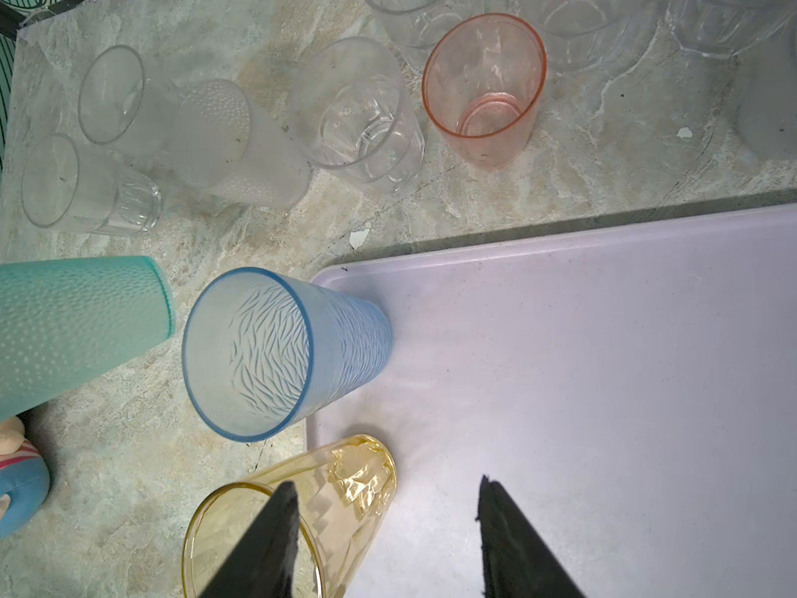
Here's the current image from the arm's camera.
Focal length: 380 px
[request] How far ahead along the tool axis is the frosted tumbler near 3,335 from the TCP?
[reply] About 3.8 in.
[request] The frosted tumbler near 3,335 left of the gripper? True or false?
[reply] True
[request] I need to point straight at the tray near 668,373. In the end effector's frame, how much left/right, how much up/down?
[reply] You'd move 7.3 in to the right and 2.8 in down.
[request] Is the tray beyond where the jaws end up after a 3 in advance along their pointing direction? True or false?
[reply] True
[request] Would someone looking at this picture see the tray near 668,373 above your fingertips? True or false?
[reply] True.
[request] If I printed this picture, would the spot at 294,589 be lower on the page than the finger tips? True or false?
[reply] True.
